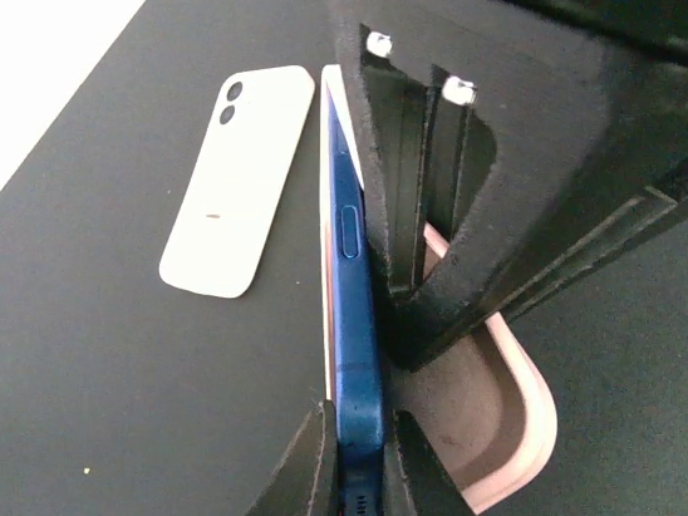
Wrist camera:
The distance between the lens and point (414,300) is 9.6 centimeters.
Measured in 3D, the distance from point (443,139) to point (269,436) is 18.5 centimeters.
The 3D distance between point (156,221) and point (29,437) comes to 17.9 centimeters.
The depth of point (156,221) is 35.6 centimeters.
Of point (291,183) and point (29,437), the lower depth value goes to point (291,183).
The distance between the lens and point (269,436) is 24.1 centimeters.
